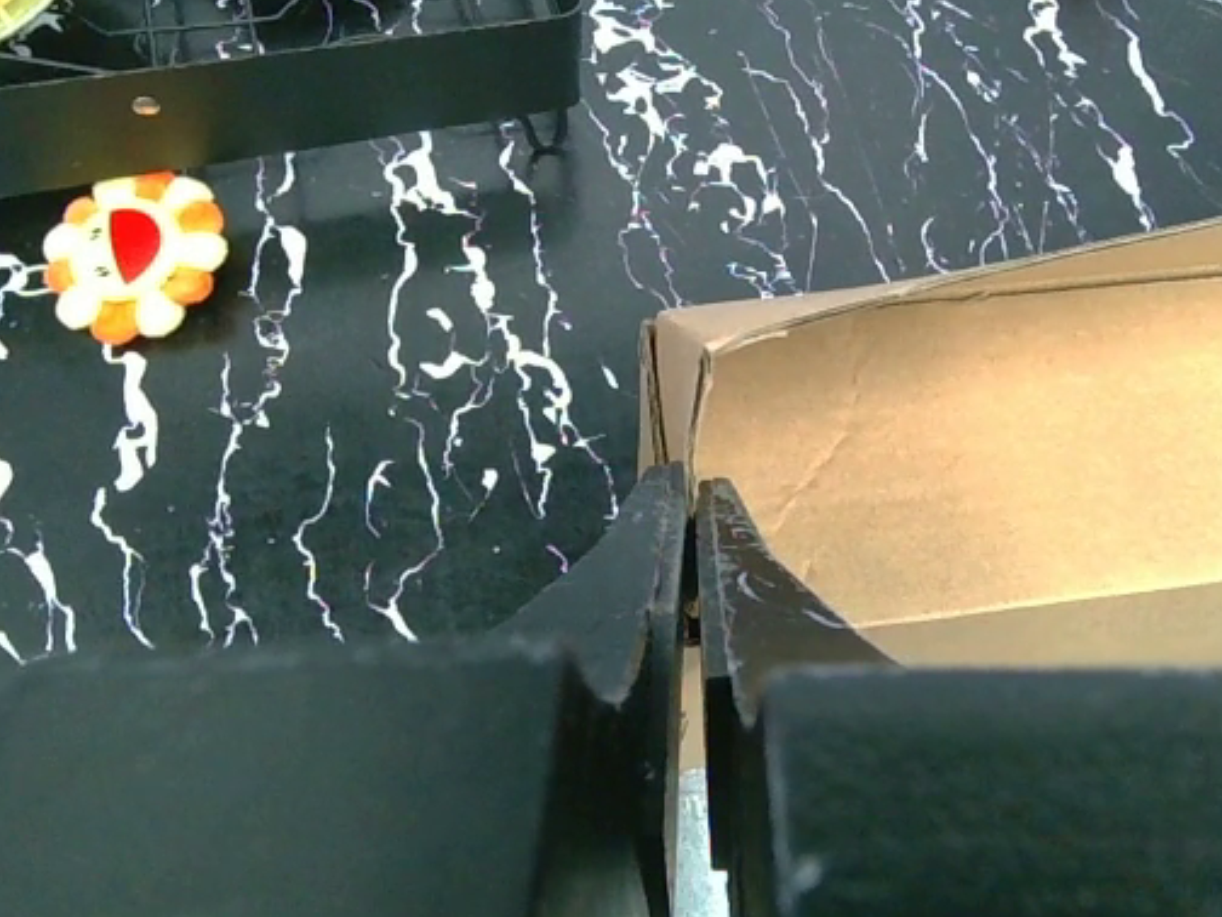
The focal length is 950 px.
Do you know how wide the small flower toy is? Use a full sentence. The width of the small flower toy is 2.5 inches.
